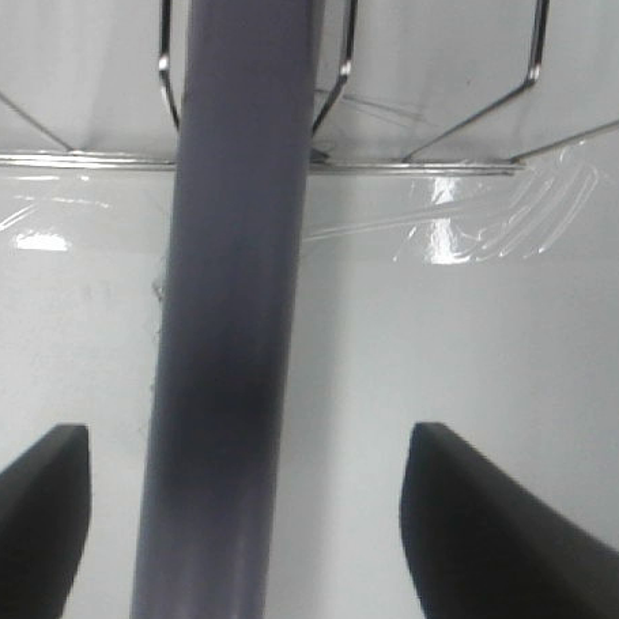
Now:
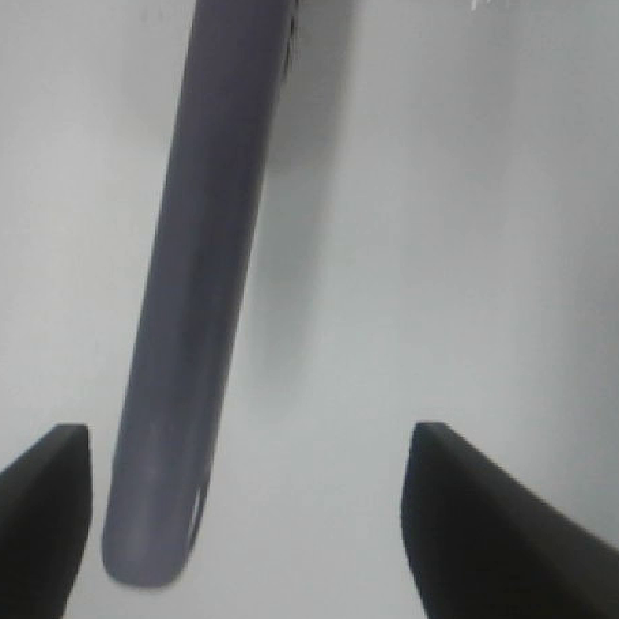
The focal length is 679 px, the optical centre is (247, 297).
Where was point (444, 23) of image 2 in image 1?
[453, 276]
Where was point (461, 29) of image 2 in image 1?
[474, 282]
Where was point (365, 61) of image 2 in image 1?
[361, 324]
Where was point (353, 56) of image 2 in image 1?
[346, 318]
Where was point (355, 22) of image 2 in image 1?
[347, 279]
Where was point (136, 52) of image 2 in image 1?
[82, 326]
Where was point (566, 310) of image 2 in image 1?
hidden
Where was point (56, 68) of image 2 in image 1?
out of view
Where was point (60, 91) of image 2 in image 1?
out of view
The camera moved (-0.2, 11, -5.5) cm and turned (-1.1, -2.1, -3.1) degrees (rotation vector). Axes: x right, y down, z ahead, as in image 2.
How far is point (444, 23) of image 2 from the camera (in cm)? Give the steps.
Same point in image 1: (453, 276)
Lens distortion: small
Corrected for the turn = (453, 276) rotated by (1.1, 2.1, 3.1) degrees = (482, 275)
Shift in y = 275 - 23 = 252 px
Pixels from centre = 275 - 297 = -22 px
Depth = (focal length · move down - pixels from centre · move ahead) / shift = (679 · 11 - (-22) · (-5.5)) / 252 = (7469 - 121) / 252 = 7348 / 252 = 29.2 cm
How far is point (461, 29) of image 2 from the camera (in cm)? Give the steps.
Same point in image 1: (474, 282)
Lens distortion: small
Corrected for the turn = (474, 282) rotated by (1.1, 2.1, 3.1) degrees = (503, 282)
Shift in y = 282 - 29 = 253 px
Pixels from centre = 282 - 297 = -15 px
Depth = (focal length · move down - pixels from centre · move ahead) / shift = (679 · 11 - (-15) · (-5.5)) / 253 = (7469 - 82.5) / 253 = 7386.5 / 253 = 29.2 cm
